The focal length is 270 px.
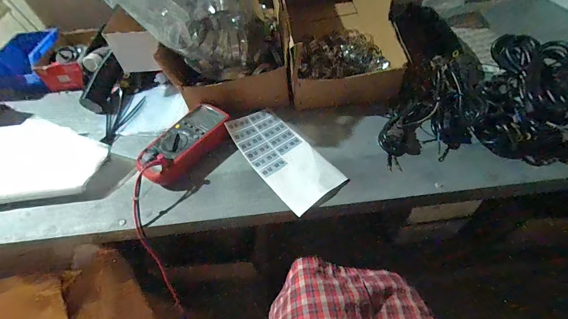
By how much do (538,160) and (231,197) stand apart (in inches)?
19.34

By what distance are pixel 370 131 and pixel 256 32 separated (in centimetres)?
28.4

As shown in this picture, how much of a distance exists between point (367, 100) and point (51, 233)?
1.893 ft

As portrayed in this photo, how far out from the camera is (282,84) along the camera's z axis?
1.787ft

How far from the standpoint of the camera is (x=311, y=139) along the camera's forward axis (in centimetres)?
51.2

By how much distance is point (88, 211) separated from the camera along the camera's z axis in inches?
17.66

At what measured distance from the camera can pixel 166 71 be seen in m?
0.491

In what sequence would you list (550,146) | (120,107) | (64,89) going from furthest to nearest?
(64,89)
(120,107)
(550,146)

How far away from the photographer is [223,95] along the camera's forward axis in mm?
544

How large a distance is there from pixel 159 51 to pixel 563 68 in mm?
673

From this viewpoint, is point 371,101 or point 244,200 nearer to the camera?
point 244,200

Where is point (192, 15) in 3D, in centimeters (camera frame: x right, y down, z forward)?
(-14.8, -23.4, 44.0)

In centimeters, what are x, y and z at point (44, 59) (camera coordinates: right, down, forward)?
(-58.3, -24.5, 66.4)

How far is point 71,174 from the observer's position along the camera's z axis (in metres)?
0.496

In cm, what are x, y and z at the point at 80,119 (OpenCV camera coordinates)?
(-44.9, -8.9, 60.2)

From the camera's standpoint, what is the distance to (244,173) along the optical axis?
1.545ft

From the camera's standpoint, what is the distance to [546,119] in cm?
40.2

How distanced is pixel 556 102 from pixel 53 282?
3.390ft

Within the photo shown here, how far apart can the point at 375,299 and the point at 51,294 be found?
2.350ft

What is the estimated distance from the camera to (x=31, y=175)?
1.620 ft

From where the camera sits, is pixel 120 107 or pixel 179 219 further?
pixel 120 107

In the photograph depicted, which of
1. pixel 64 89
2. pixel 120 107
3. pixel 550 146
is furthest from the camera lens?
pixel 64 89
